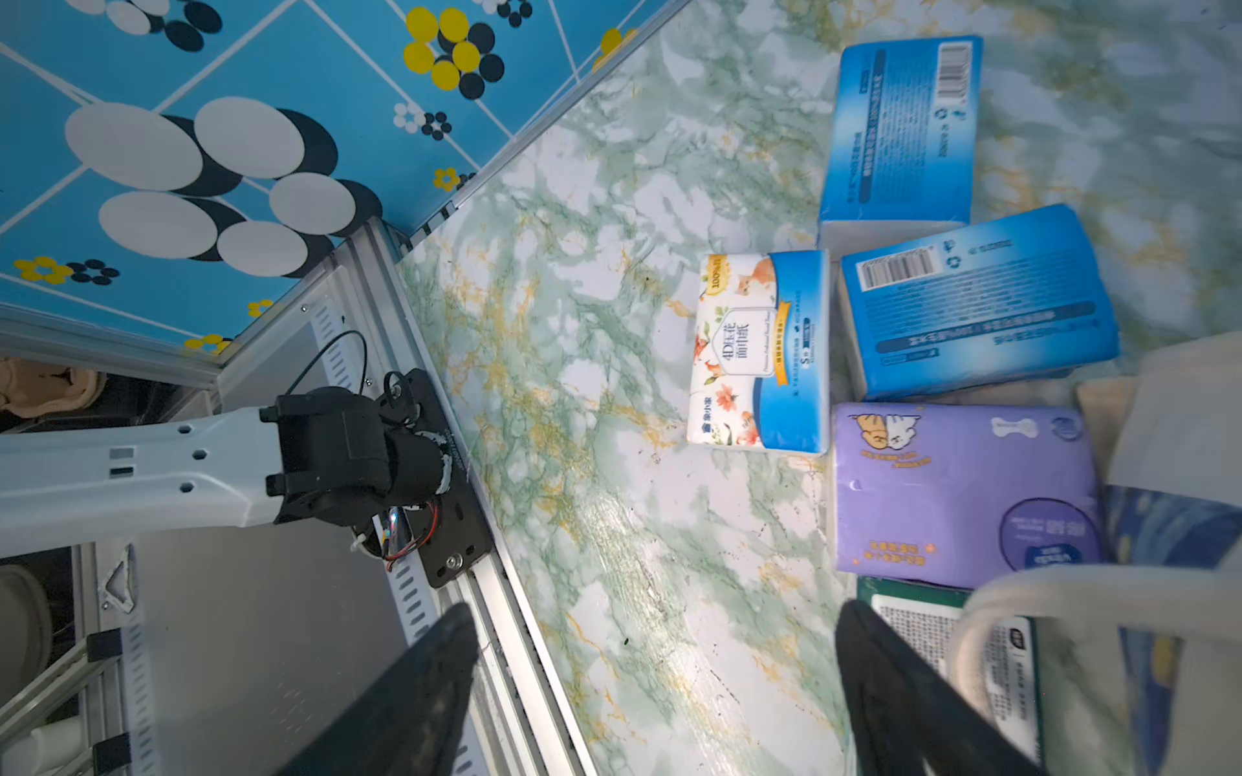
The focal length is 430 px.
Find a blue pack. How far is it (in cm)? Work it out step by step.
Location: (972, 305)
Opposite edges: (957, 230), (992, 382)
Span in pixels = sqrt((992 - 957)^2 + (382 - 230)^2) = 156 px
Real span: about 8.9 cm
Depth = focal length * real span / span in pixels = 430 * 8.9 / 156 = 24.5 cm
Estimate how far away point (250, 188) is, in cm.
43.1
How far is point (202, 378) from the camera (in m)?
0.532
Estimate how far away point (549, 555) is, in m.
0.373
